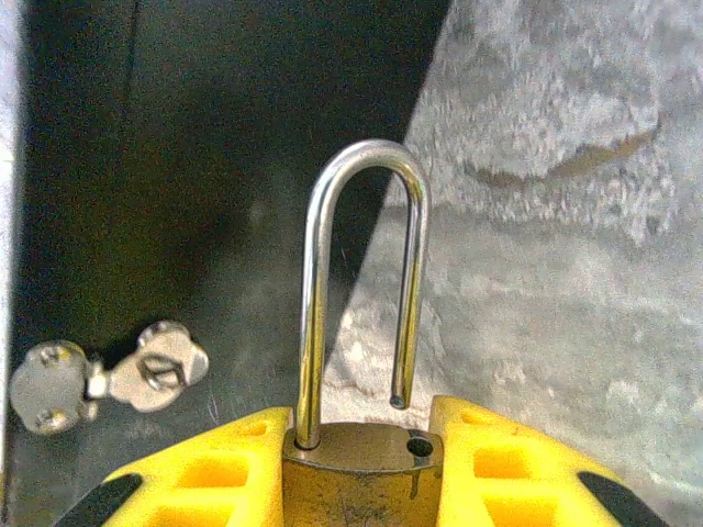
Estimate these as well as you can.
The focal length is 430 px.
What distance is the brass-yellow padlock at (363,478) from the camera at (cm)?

7 centimeters

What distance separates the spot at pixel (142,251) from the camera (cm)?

9 centimeters

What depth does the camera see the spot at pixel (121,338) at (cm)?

9 centimeters

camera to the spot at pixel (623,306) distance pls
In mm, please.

78 millimeters

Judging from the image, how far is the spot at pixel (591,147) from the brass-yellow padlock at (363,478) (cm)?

7 centimeters

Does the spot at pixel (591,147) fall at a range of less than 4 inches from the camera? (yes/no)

yes

